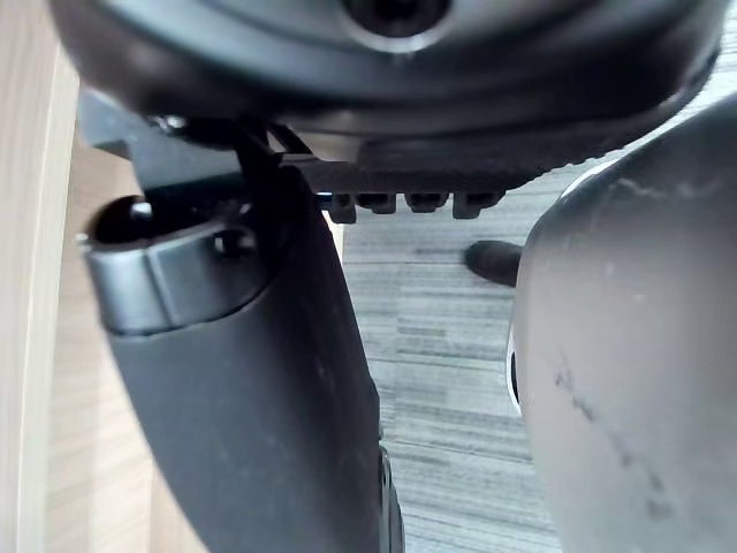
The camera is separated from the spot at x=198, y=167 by 0.05 m.
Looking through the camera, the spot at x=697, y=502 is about 0.06 m away.
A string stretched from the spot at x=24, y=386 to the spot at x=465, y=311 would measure 0.50 m.
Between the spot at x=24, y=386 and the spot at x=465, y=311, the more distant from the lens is the spot at x=465, y=311.
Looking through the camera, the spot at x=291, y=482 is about 0.07 m away.
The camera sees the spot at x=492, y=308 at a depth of 0.54 m.
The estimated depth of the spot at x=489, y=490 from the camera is 0.54 m.
